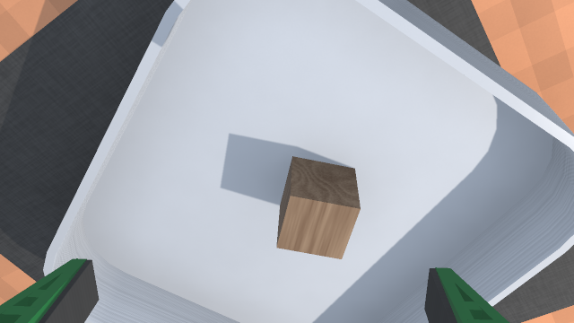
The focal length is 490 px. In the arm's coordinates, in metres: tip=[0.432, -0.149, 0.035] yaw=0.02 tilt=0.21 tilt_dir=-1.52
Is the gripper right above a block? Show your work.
Block: at (317, 208)
Spot straight below the gripper: (280, 91)
Error right in the image ≈ 0.020 m
Error up in the image ≈ -0.047 m
Image right, in the arm's axes = (cos(yaw), sin(yaw)) = (cos(0.02), sin(0.02)) = (1.000, 0.020)
Image up, in the arm's axes = (-sin(yaw), cos(yaw)) = (-0.020, 1.000)
Move = error right · image right + error up · image up = 0.020 · (1.000, 0.020) + (-0.047) · (-0.020, 1.000) = (0.021, -0.047) m
Goal = tip + move = (0.432, -0.149) + (0.021, -0.047) = (0.453, -0.196) m
Length of the move = √(0.021² + (-0.047)²) = 0.051 m
Lined up (within 0.02 m)? 0.051 ≥ 0.02, so no
